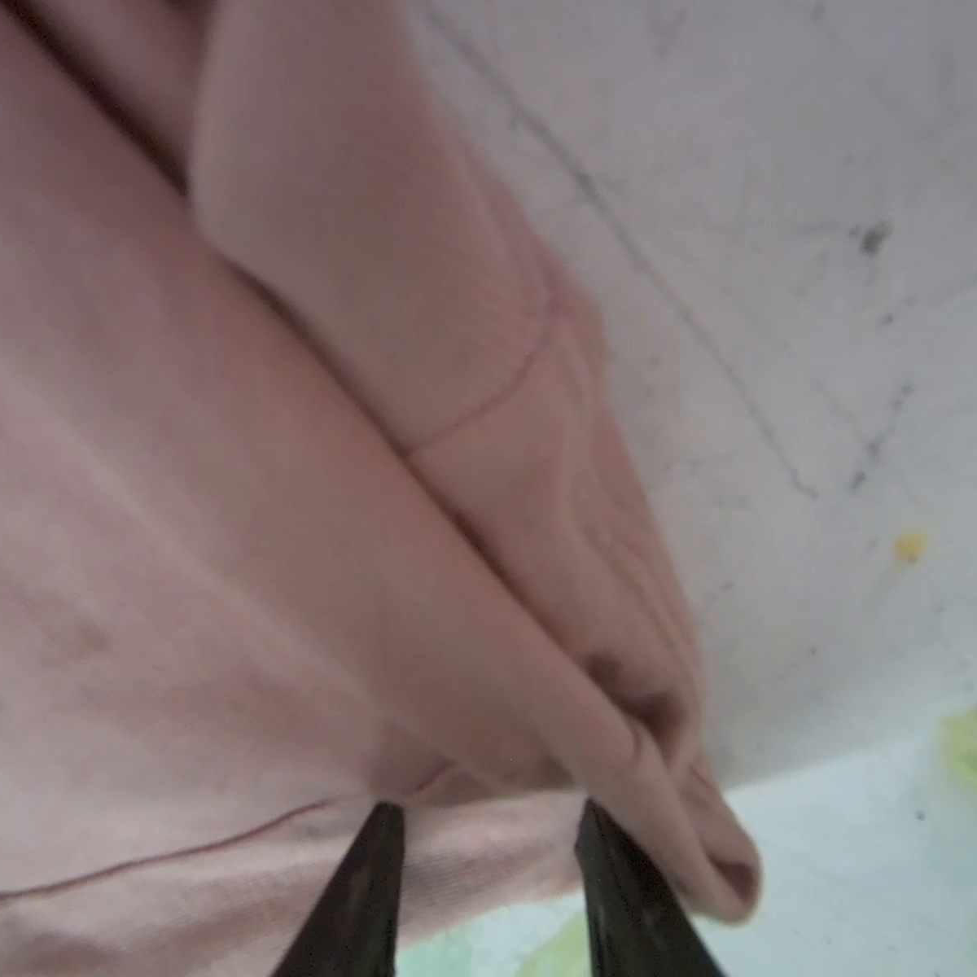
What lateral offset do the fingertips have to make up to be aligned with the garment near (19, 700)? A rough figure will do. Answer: left: 3 in
